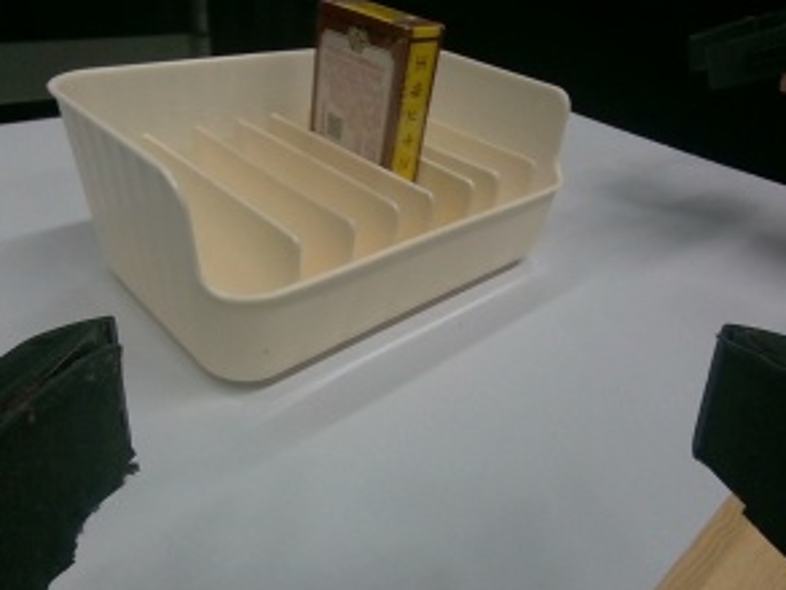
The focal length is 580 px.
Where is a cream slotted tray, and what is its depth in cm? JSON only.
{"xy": [280, 248], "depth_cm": 22.2}
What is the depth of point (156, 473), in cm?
20.3
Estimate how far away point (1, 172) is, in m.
0.374
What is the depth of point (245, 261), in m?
0.240
